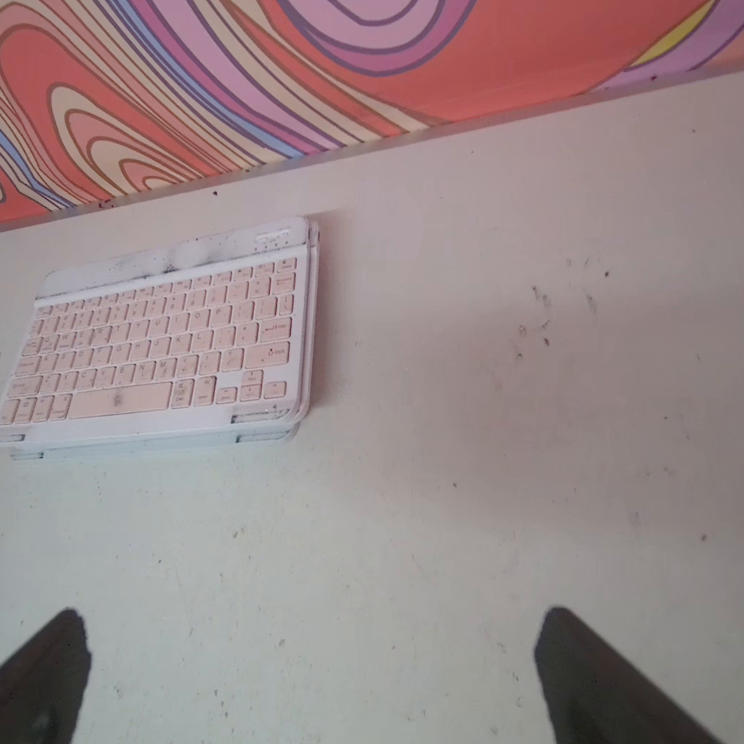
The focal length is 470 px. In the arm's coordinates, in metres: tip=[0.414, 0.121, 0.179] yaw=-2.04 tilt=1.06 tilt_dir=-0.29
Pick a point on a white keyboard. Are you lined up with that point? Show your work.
White keyboard: pixel (165, 354)
Where the gripper would land if lowered straight down: (421, 670)
Error right in the image ≈ -0.154 m
Error up in the image ≈ 0.181 m
Image right, in the arm's axes = (cos(yaw), sin(yaw)) = (cos(-2.04), sin(-2.04)) = (-0.452, -0.892)
Image up, in the arm's axes = (-sin(yaw), cos(yaw)) = (0.892, -0.452)
Move = error right × image right + error up × image up = -0.154 × (-0.452, -0.892) + 0.181 × (0.892, -0.452) = (0.231, 0.056) m
Target = tip + move = (0.414, 0.121) + (0.231, 0.056) = (0.645, 0.177) m
Distance to move = √(0.231² + 0.056²) = 0.238 m
Lined up (within 0.02 m)? 0.238 ≥ 0.02, so no
